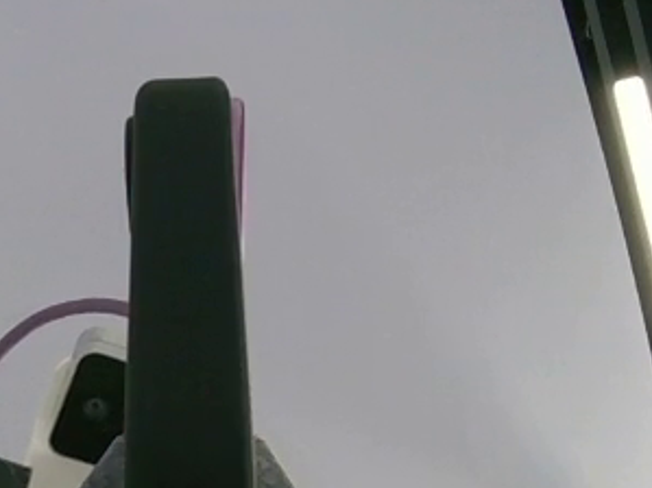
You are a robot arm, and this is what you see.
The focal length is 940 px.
Query: what depth is the spot at (589, 164) at
Result: ~37.3 inches
Query: I want the one farther from the camera, the spot at (548, 417) or the spot at (203, 258).
Result: the spot at (548, 417)
Query: How much distance lies between the spot at (548, 417) and the spot at (203, 258), point to point?
Result: ~34.8 inches
Query: which is deeper the spot at (589, 14) or the spot at (618, 380)
Result: the spot at (589, 14)
Query: depth of the spot at (480, 362)
Result: ~36.1 inches
Query: Tell me the distance from the viewpoint to the spot at (123, 14).
Result: ~31.9 inches
